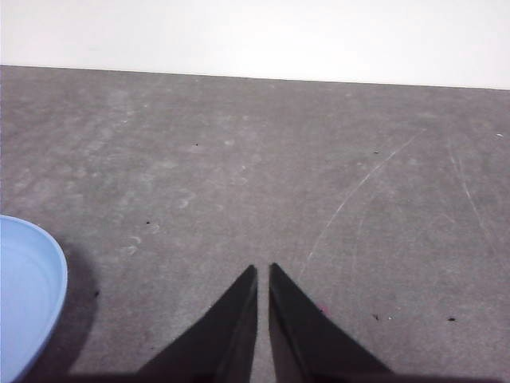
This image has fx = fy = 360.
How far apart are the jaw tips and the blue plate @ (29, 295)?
21.2 cm
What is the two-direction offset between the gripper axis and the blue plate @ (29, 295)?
left: 16.3 cm, down: 8.7 cm
